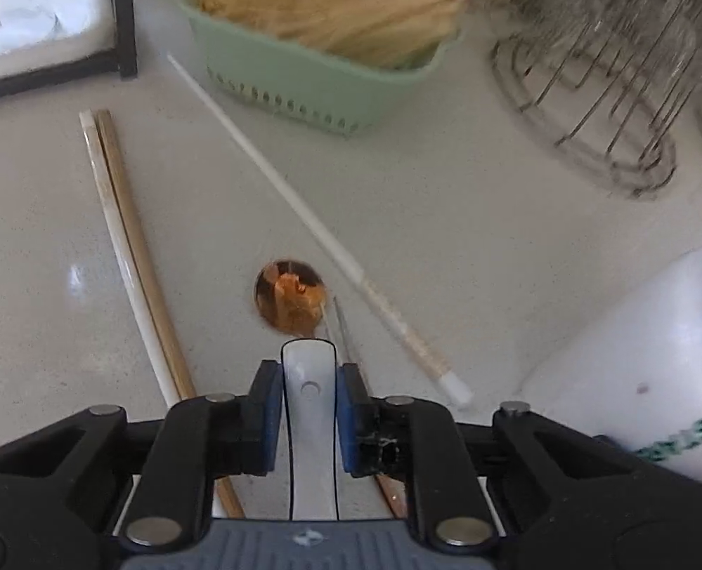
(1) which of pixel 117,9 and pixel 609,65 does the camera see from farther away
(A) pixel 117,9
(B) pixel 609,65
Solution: (B)
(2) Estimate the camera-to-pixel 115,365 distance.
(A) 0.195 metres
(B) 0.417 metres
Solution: (A)
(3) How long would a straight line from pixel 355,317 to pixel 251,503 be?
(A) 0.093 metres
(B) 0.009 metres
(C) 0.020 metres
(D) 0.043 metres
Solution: (A)
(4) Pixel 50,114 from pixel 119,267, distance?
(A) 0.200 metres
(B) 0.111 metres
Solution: (B)
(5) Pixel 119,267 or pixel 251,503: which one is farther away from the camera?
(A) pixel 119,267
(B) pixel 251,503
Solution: (A)
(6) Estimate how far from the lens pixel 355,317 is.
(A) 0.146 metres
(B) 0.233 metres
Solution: (B)
